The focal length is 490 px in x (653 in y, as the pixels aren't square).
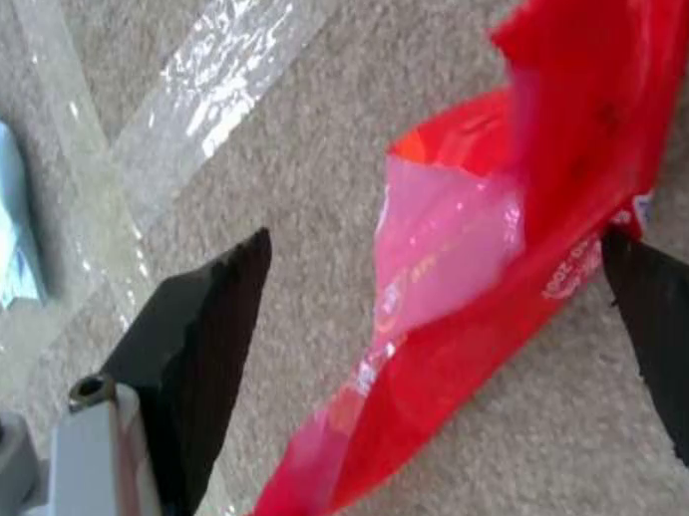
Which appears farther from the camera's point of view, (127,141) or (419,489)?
(127,141)

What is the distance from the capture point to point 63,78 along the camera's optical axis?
0.901ft

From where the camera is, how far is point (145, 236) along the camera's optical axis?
0.251 m

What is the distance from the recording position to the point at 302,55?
0.183 metres

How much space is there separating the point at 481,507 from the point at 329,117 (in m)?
0.119

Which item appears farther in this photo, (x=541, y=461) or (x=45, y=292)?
(x=45, y=292)

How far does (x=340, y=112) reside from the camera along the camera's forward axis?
0.579 ft

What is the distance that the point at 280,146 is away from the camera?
0.194m

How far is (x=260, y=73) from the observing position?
19.6 cm

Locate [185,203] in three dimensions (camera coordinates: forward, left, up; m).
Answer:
(0.230, 0.071, 0.019)

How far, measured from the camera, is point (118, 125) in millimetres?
252

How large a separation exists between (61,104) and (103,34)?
1.95 inches

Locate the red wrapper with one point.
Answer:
(535, 228)

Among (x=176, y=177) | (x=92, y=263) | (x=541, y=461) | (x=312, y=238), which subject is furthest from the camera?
(x=92, y=263)

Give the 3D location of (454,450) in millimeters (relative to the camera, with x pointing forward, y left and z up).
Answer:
(171, -40, -52)

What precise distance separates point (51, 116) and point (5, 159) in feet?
0.141

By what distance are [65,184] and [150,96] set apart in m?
0.087

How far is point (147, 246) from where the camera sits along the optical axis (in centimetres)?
25.1
